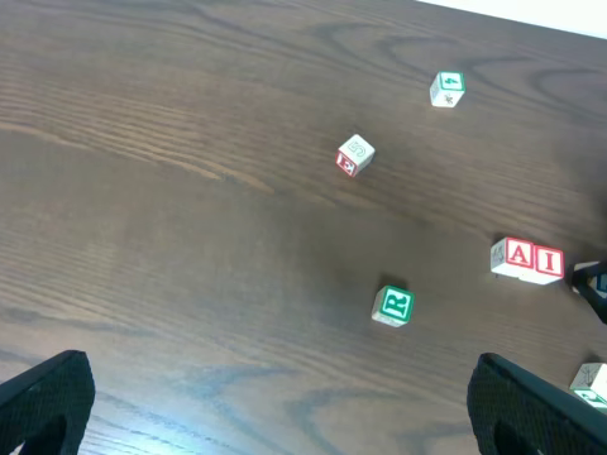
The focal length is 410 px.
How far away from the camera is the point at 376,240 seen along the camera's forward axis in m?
0.454

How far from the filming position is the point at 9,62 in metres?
0.499

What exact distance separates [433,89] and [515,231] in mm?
201

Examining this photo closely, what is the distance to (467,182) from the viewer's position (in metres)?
0.490

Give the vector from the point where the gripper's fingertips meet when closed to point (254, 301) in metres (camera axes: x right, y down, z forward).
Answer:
(-0.043, 0.042, 0.323)

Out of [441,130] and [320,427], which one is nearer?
[320,427]

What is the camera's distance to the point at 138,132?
1.569 ft

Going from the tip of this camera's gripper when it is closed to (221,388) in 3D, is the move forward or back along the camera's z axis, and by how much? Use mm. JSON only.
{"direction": "forward", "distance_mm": 290}

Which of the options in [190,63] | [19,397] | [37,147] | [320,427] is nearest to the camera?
[19,397]

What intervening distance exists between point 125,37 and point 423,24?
40.5 cm

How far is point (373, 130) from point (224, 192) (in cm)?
19.7

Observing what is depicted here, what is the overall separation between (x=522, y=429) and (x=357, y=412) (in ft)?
1.118

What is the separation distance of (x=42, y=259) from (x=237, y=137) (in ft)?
0.828

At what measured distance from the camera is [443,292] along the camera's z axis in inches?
17.31

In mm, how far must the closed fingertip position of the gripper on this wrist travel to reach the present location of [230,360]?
322

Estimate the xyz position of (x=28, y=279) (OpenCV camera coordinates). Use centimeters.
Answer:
(-28.5, 5.4, 40.4)

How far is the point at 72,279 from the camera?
16.09 inches

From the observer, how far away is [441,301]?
0.436 metres

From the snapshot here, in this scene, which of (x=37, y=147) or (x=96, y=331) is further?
(x=37, y=147)

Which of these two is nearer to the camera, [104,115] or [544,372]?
[544,372]

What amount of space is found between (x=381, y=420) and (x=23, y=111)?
531 mm

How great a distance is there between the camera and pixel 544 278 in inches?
17.21

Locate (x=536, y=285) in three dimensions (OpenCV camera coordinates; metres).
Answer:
(0.248, 0.061, 0.452)

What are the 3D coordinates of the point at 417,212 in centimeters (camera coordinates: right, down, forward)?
(12.8, -1.6, 47.1)

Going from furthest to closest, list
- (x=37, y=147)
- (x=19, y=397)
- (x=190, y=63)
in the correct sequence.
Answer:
(x=190, y=63) > (x=37, y=147) > (x=19, y=397)

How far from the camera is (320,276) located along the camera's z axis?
1.425 feet

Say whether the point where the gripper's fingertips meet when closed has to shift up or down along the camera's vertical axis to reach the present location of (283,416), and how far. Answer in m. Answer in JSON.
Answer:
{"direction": "down", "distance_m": 0.143}
